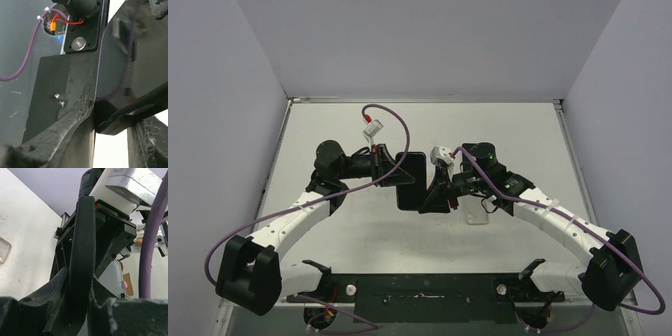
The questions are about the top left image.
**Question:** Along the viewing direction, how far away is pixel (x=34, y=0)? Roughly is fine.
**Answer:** Pixel (x=34, y=0) sits about 60 centimeters away.

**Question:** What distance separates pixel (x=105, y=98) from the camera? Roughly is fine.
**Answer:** Somewhere near 13 centimeters.

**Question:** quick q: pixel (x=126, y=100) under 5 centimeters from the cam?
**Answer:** No.

